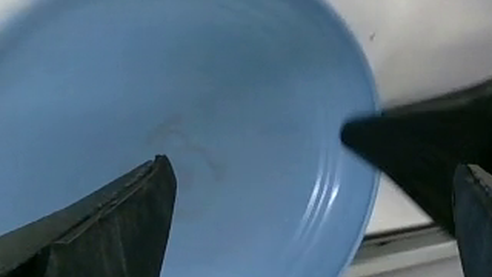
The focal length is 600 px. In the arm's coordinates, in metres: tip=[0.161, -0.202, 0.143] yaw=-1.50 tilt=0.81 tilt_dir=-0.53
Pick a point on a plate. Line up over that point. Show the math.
Plate: pixel (203, 122)
Going straight down, the gripper lands at: (168, 78)
Offset right in the picture ≈ 0.015 m
Offset up in the picture ≈ -0.021 m
Picture right, in the arm's axes = (cos(yaw), sin(yaw)) = (cos(-1.50), sin(-1.50)) = (0.071, -0.997)
Picture up, in the arm's axes = (-sin(yaw), cos(yaw)) = (0.997, 0.071)
Move = offset right · picture right + offset up · picture up = 0.015 · (0.071, -0.997) + (-0.021) · (0.997, 0.071) = (-0.020, -0.016) m
Target = tip + move = (0.161, -0.202) + (-0.020, -0.016) = (0.141, -0.218) m
Length of the move = √((-0.020)² + (-0.016)²) = 0.026 m
Lined up before the move (within 0.02 m)? 0.026 ≥ 0.02, so no
